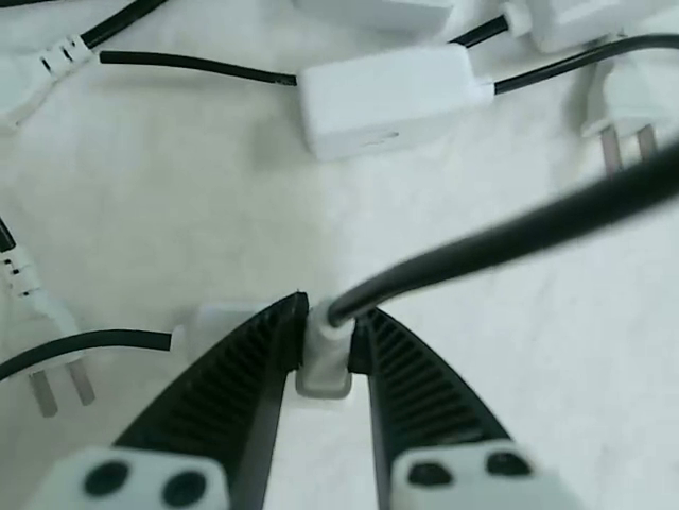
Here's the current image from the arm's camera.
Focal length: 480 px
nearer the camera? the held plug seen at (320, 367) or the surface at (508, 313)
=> the held plug seen at (320, 367)
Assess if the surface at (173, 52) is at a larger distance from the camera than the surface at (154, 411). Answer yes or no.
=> yes
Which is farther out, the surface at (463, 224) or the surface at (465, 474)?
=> the surface at (463, 224)
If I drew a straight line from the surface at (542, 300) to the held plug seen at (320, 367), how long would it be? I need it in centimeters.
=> 7.5 cm
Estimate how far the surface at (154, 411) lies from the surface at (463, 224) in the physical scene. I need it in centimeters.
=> 10.5 cm
